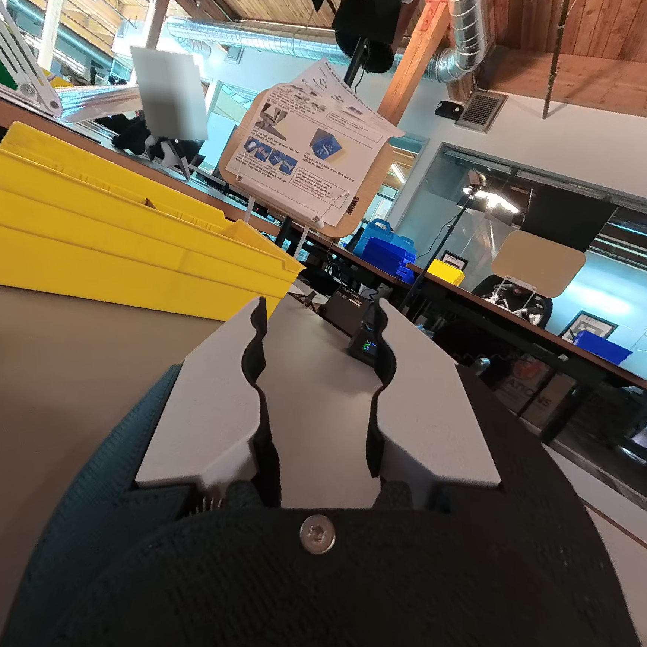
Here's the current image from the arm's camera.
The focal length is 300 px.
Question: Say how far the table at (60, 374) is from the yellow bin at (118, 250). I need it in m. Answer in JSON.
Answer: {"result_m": 0.122}

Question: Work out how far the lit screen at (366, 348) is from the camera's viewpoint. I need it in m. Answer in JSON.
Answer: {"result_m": 0.479}

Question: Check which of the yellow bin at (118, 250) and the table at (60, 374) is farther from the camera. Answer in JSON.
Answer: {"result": "yellow bin"}

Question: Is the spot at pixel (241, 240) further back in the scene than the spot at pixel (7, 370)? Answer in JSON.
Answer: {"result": true}

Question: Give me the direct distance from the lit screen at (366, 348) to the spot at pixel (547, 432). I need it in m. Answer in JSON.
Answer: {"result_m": 1.820}

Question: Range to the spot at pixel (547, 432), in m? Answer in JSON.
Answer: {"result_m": 1.717}

